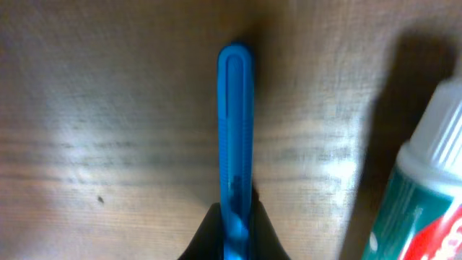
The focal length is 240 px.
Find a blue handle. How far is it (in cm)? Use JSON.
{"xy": [237, 130], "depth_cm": 6.7}
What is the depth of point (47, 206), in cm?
12.2
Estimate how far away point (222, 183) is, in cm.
7.7
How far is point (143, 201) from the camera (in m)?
0.11
